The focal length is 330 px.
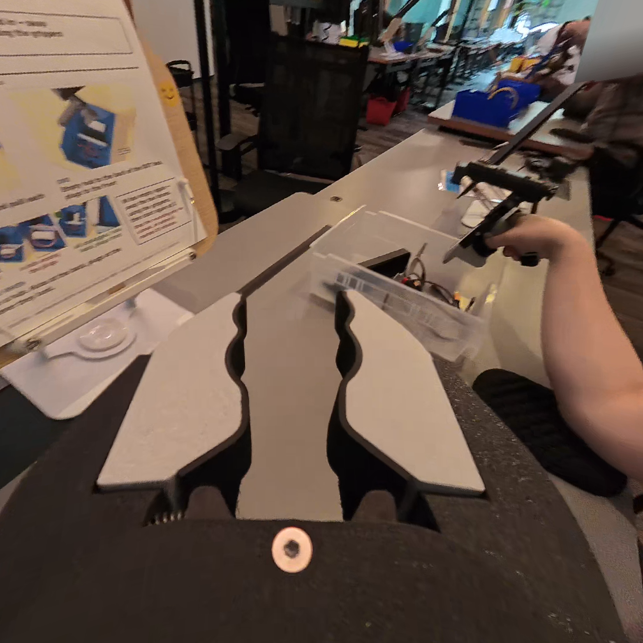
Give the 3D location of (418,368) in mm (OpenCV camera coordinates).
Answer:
(26, 13, 92)

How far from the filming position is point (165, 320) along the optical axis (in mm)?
496

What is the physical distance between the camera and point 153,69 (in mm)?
340

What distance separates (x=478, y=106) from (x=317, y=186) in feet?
3.000

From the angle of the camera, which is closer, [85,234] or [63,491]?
[63,491]

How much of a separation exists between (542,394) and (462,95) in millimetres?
1807

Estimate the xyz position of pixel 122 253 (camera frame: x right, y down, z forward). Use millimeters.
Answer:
(-215, -72, 338)

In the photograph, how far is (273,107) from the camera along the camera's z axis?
151.6 centimetres

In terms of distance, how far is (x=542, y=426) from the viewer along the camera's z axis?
457 mm

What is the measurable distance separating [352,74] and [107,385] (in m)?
1.611

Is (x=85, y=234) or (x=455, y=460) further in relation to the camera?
(x=85, y=234)

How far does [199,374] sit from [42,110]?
0.334m

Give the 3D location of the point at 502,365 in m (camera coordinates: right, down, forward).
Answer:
(0.285, 0.071, 0.553)

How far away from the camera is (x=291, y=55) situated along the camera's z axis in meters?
1.422

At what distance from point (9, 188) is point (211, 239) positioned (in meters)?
0.222

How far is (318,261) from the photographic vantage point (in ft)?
1.792

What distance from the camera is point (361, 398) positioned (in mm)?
81

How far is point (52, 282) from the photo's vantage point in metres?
0.288

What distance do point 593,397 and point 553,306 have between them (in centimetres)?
12.3

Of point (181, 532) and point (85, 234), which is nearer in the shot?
point (181, 532)

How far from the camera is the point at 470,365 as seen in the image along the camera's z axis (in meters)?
0.544
